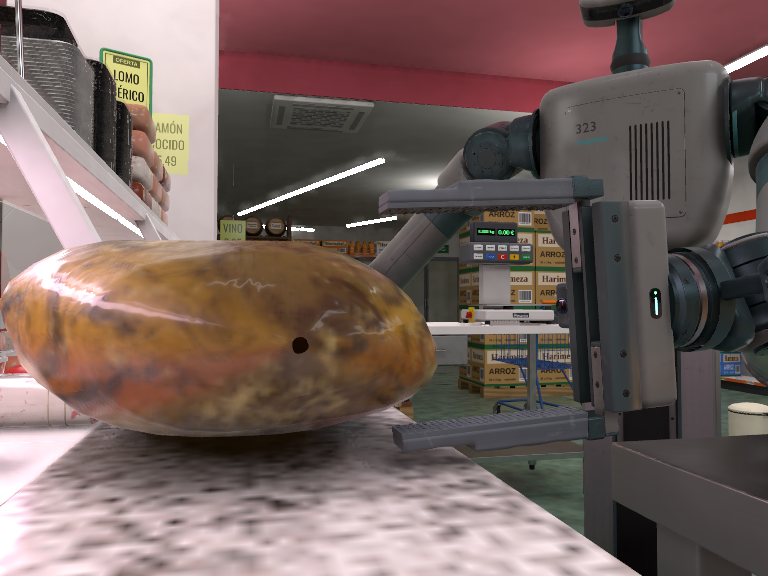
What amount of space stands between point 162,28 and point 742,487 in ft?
10.556

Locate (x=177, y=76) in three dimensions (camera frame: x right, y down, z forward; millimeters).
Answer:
(-996, -1020, 2967)

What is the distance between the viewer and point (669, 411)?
1134mm

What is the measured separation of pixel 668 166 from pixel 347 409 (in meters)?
0.833

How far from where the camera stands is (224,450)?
39.7cm

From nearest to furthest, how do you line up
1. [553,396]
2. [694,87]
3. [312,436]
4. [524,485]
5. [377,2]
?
[312,436]
[694,87]
[524,485]
[377,2]
[553,396]

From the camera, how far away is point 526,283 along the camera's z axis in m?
6.648

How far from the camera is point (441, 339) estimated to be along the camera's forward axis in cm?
289.3

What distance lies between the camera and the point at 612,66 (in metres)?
1.077

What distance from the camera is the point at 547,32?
5.229 metres

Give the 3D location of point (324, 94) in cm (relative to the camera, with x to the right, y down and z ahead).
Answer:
(-56.1, -182.6, 580.7)

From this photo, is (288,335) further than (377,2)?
No

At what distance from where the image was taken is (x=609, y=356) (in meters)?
0.373

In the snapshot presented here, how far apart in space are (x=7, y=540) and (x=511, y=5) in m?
5.188

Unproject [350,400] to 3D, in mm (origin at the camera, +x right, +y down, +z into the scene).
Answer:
(-18, 59, 324)

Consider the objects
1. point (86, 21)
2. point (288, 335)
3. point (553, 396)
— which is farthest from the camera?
point (553, 396)

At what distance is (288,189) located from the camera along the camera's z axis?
10.458 metres

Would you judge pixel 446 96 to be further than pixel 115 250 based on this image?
Yes

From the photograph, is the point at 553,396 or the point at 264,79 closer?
the point at 264,79

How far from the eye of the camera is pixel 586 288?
15.51 inches

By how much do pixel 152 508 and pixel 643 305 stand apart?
297mm

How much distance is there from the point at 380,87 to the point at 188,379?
5.978 meters

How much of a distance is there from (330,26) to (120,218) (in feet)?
12.561
